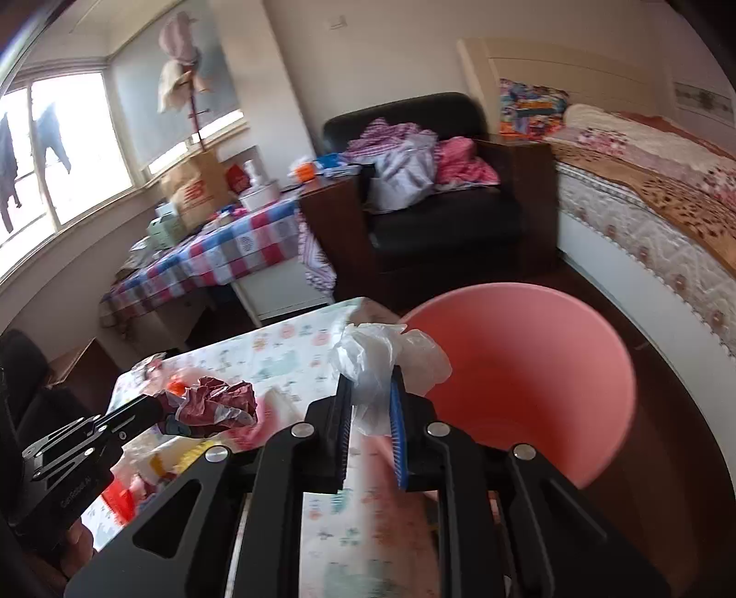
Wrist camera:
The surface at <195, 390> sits 0.15m from the camera.
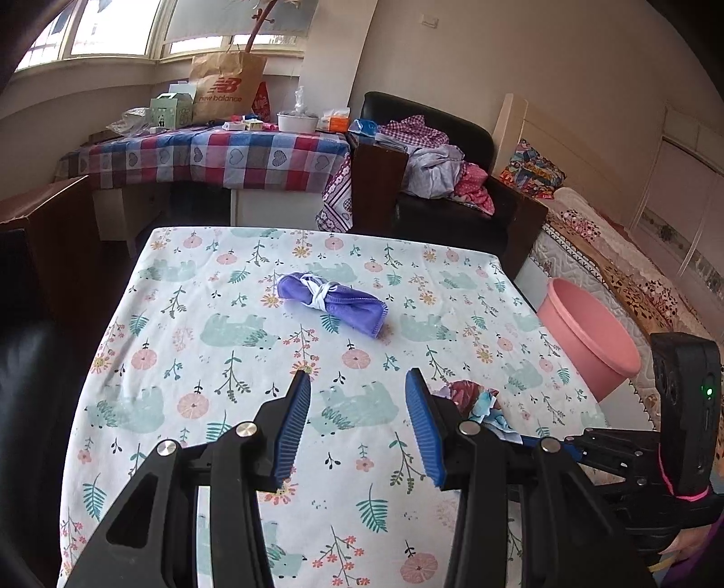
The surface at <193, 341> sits 0.20m from the camera.
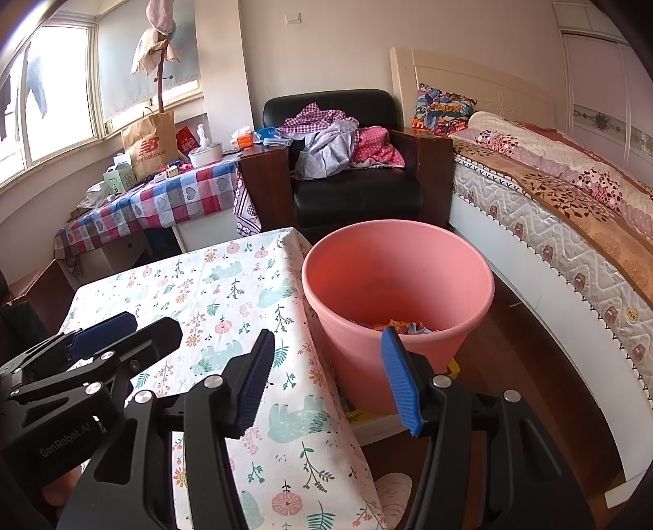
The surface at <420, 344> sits 0.19m from the camera.
